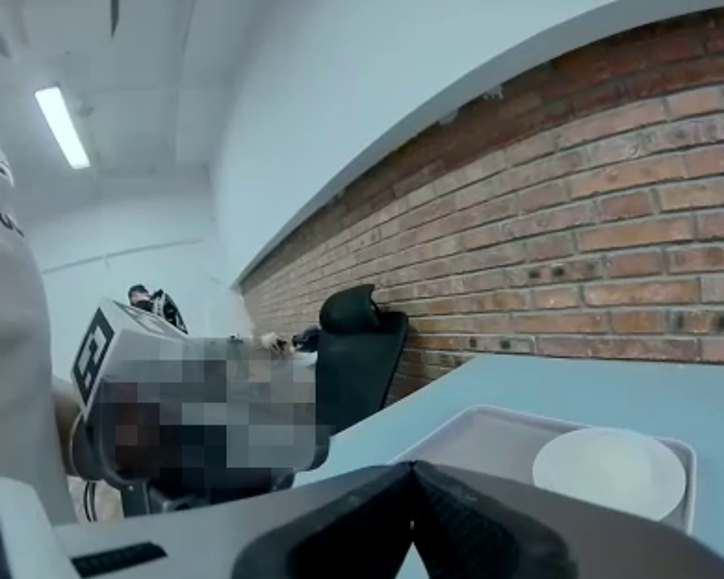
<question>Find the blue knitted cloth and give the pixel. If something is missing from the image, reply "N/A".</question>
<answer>N/A</answer>
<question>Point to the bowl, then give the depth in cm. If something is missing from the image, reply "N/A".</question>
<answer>(613, 472), 17 centimeters</answer>
